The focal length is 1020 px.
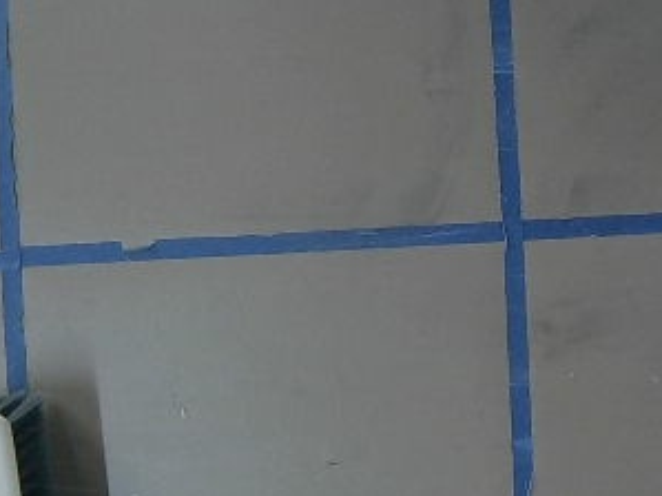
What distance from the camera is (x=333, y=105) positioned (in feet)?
1.63

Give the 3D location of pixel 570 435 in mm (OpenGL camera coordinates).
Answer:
(115, -91, -485)

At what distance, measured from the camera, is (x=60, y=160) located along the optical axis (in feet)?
1.69

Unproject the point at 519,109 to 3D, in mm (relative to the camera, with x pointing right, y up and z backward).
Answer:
(90, 67, -487)

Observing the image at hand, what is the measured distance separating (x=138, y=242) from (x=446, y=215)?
15.0 cm

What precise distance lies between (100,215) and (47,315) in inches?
2.17

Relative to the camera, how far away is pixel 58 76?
0.51 meters

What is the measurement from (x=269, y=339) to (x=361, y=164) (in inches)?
3.78

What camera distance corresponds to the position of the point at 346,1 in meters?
0.50

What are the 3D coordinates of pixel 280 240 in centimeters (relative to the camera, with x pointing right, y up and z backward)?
(-2.4, 0.4, -50.2)

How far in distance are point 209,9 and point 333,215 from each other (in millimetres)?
115

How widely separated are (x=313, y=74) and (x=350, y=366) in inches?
5.60

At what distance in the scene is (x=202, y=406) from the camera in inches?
19.96

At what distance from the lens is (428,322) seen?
1.618ft

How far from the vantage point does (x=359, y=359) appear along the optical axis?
0.50 meters

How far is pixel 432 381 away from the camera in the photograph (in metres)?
0.49

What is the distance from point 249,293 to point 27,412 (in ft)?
0.38

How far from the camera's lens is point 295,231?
0.50 m
